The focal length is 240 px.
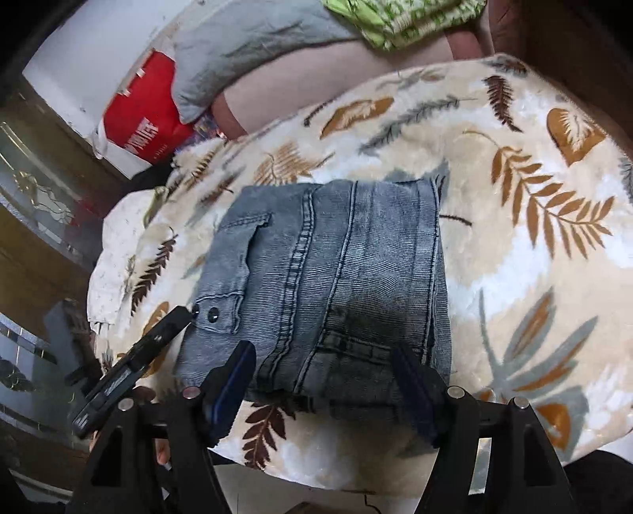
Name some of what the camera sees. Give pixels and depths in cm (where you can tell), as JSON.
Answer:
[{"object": "folded pants", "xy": [336, 269], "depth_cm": 17.0}, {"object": "blanket", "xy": [533, 221]}]

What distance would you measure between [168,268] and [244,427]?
1.090 feet

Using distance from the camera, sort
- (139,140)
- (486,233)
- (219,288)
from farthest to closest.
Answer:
(139,140) → (219,288) → (486,233)

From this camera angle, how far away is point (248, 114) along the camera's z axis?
1.849 feet

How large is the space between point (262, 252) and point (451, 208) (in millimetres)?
170

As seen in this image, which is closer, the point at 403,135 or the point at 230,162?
the point at 403,135

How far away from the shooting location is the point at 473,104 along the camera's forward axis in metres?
0.241

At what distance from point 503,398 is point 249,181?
452 mm

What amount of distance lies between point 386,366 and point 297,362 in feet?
0.180

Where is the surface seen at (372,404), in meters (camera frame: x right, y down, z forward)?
(0.030, 0.073, 0.125)

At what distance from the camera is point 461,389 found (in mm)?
70

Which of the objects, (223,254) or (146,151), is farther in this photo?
(146,151)

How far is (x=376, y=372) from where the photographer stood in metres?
0.131

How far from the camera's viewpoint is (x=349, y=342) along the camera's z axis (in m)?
0.143

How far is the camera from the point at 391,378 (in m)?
0.127

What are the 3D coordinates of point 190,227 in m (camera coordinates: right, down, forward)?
(-0.254, -0.099, 0.419)

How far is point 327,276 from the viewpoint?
170 mm

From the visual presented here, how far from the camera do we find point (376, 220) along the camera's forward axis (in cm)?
17.4
